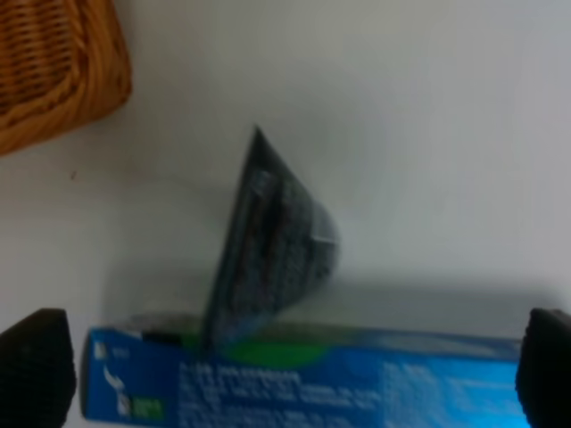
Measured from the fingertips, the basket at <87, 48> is 0.21 metres away.
